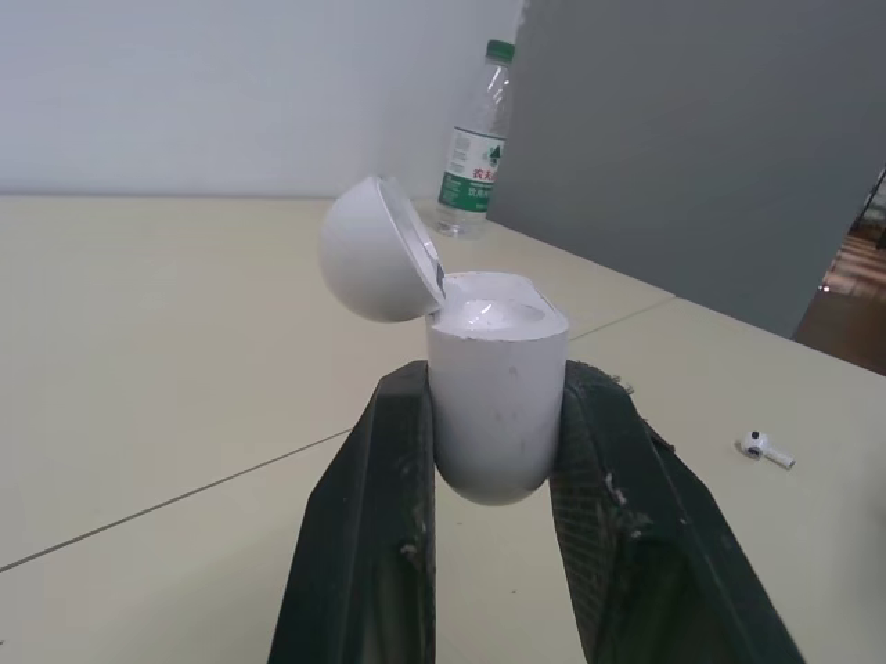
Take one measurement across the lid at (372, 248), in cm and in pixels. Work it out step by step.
True size ≈ 2.0 cm
Opposite edges: (347, 191), (404, 320)
Size in pixels = sqrt((404 - 347)^2 + (320 - 191)^2) = 141 px
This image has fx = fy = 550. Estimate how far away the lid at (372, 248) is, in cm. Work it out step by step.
Distance = focal length * true size / size in pixels = 550 * 2.0 / 141 = 7.8 cm
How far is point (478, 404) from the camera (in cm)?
7.4
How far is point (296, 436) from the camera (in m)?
0.260
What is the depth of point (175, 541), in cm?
19.3
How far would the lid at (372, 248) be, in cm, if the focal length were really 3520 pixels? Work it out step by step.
Distance = focal length * true size / size in pixels = 3520 * 2.0 / 141 = 49.9 cm
